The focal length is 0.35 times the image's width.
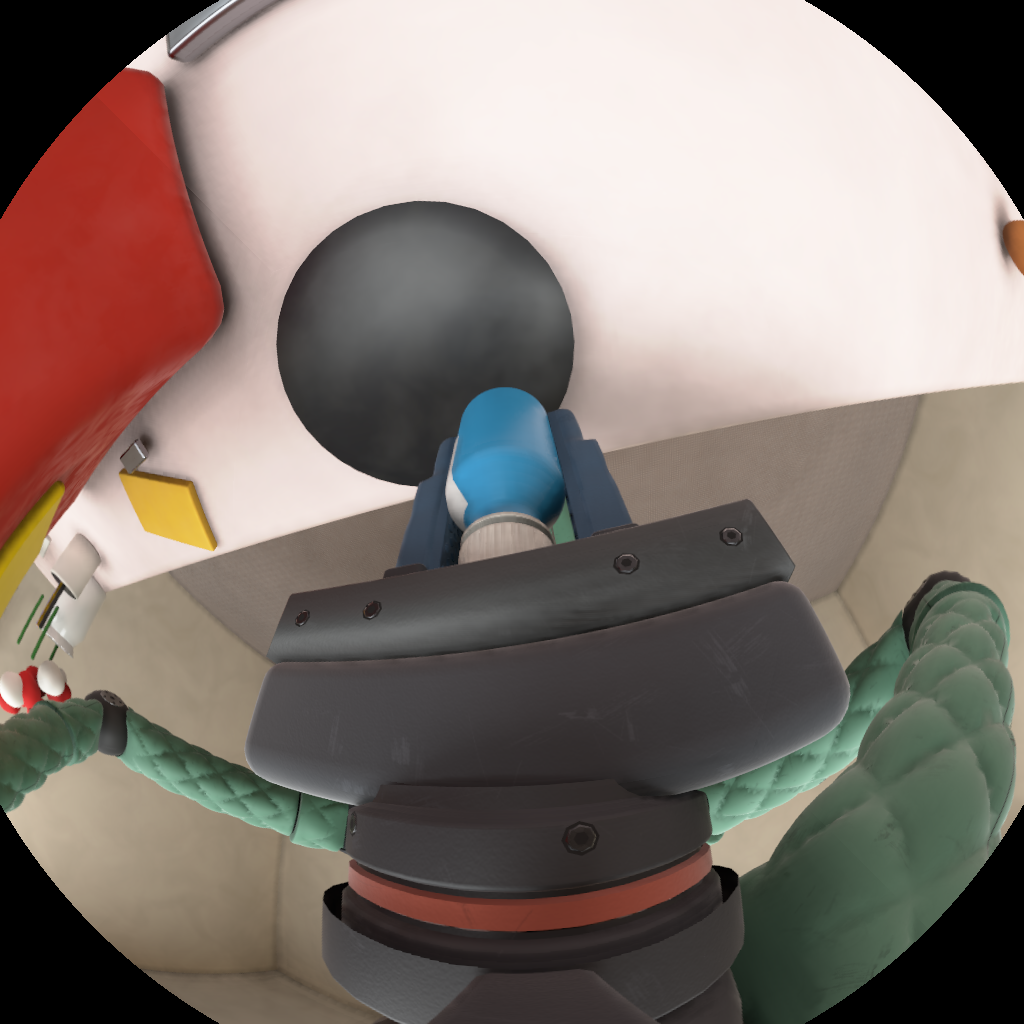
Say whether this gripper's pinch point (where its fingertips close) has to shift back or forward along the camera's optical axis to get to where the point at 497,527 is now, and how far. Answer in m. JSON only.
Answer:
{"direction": "back", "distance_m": 0.070}

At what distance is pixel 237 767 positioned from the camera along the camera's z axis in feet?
1.242

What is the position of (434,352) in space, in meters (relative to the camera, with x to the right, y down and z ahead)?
(-0.039, -0.081, 0.165)

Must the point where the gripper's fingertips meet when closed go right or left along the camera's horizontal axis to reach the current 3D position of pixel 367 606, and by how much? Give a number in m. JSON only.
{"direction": "left", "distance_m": 0.029}

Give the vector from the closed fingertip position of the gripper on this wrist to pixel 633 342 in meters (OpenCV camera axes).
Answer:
(0.076, -0.075, 0.043)

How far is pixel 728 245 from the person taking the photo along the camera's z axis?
14.5 centimetres

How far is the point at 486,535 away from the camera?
3.09 inches

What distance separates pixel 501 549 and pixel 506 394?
0.235ft

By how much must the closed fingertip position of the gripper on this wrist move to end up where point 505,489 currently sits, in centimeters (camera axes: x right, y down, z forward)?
(-0.1, 2.4, -5.9)

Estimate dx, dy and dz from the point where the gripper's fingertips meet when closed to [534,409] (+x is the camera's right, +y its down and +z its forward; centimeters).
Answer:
(0.9, -0.7, -2.8)

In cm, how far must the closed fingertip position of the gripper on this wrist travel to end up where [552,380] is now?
5.5

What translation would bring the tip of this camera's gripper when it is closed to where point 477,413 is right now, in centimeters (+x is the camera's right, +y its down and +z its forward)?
(-1.1, -0.4, -3.2)

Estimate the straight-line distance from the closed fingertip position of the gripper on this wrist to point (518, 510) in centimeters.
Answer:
6.7

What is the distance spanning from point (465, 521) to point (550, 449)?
0.034 metres

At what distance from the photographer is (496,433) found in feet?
0.332

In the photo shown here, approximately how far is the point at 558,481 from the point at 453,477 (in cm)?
3.0

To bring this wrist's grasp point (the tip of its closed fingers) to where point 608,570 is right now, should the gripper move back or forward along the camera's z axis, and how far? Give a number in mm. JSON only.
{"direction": "back", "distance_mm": 90}

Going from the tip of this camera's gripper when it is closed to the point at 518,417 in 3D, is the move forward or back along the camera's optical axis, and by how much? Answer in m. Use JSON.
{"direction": "back", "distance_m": 0.039}

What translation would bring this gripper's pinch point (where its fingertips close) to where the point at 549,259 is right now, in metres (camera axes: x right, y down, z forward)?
(0.021, -0.110, 0.011)

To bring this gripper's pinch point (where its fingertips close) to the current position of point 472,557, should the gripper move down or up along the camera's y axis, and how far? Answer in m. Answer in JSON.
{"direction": "down", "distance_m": 0.039}
